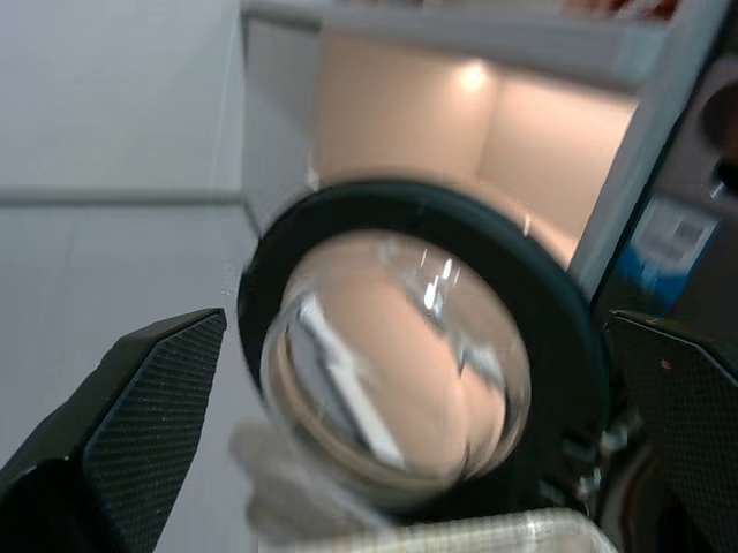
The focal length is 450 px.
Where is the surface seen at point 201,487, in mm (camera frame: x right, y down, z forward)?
(-294, 359, 787)

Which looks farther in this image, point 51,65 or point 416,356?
point 51,65

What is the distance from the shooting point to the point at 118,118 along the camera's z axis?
153.2cm

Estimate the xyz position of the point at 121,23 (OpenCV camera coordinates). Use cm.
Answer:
(-78.2, -83.3, 139.7)

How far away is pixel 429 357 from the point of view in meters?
0.434

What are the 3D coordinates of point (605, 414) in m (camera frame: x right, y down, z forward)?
(0.213, 0.116, 0.399)

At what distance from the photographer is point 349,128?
0.977 meters

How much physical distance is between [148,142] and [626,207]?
1651 mm

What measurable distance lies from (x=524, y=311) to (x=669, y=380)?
305 millimetres

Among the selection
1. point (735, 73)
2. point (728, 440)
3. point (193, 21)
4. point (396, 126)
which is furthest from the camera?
point (193, 21)

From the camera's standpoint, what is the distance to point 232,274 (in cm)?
139.7

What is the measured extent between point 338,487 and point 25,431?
0.688 m

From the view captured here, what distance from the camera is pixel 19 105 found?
1414 mm

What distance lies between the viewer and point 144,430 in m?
0.073

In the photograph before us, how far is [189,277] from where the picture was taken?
1.346 m

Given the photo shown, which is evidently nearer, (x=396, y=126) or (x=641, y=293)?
(x=641, y=293)

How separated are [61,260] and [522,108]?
52.88 inches

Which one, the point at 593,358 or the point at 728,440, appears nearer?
the point at 728,440

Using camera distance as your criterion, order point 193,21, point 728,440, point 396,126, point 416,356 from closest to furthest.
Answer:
1. point 728,440
2. point 416,356
3. point 396,126
4. point 193,21

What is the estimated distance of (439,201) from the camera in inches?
15.60

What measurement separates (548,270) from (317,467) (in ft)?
1.091

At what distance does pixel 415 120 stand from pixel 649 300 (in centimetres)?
77.2

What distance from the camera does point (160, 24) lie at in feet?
4.699
